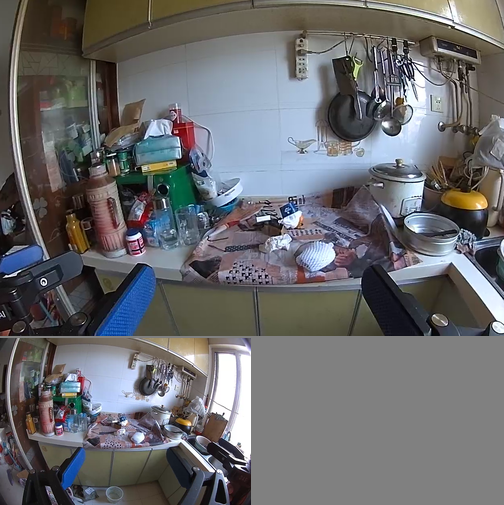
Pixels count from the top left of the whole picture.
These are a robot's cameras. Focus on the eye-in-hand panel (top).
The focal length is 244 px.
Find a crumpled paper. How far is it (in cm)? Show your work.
Location: (277, 242)
Endpoints: (263, 244), (291, 241)
Apparent span = √((291 - 263)² + (244 - 241)²) = 28 px
Physical span ≈ 9.2 cm
Distance from the camera = focal length × physical span / apparent span = 244 × 9.2 / 28 = 80.2 cm
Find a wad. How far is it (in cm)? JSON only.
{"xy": [291, 219], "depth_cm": 86.4}
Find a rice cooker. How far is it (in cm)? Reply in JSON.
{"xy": [396, 189], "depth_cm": 79.3}
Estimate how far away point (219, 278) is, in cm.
67.2
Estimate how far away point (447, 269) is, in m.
0.58
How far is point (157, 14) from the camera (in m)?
0.67
